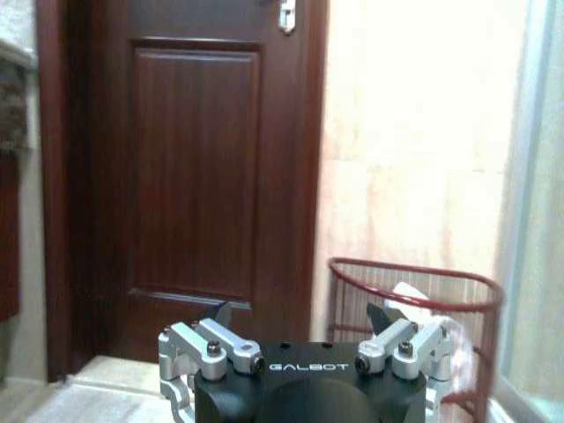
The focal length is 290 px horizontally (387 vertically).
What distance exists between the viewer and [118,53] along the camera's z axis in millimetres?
907

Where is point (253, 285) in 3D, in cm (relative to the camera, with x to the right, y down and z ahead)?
(-10.8, 16.8, 93.3)

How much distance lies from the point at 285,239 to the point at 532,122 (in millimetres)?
692

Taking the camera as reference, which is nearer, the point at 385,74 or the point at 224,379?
the point at 224,379

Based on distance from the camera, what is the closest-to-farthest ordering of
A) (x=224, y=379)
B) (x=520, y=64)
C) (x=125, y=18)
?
(x=224, y=379), (x=520, y=64), (x=125, y=18)

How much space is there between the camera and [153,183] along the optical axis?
36.66 inches

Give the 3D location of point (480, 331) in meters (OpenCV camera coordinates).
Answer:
(0.394, 0.173, 0.573)

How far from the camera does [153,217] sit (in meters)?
0.940

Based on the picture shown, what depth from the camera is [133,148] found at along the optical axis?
92.5 cm

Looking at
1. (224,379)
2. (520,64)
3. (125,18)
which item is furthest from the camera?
(125,18)

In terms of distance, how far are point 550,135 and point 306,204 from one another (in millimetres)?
605

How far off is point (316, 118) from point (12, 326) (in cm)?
106.1

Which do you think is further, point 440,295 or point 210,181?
point 210,181

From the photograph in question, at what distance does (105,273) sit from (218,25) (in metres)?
0.723

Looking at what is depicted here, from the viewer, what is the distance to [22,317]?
0.895 m

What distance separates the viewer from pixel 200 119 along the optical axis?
0.907 metres

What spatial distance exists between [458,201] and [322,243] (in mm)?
377

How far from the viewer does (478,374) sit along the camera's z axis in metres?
0.568

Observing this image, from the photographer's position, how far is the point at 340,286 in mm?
784

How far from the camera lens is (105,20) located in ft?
2.968

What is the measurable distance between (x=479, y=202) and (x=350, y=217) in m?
0.349

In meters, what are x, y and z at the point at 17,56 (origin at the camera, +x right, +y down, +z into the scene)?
(-0.722, -0.324, 0.752)

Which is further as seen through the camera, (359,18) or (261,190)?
(261,190)
